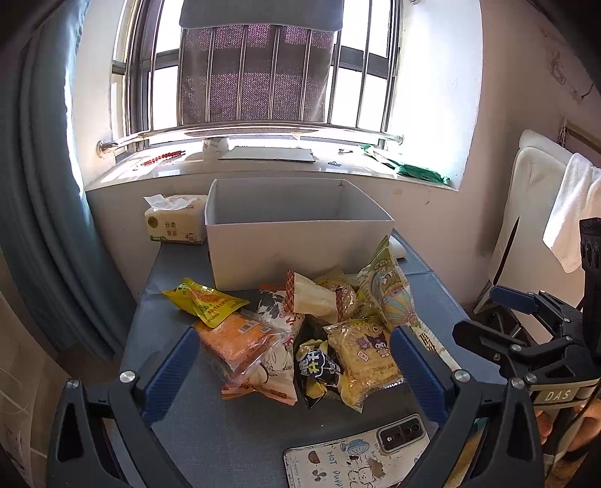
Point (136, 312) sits 29.3 centimeters from the camera.
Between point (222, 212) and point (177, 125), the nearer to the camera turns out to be point (222, 212).
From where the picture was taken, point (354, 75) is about 72.5 centimeters away.
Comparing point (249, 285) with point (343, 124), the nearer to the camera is point (249, 285).
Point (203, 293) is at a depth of 29.6 centimeters.
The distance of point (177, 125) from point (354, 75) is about 77.5 centimeters.
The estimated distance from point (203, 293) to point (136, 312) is 12.9 centimeters.
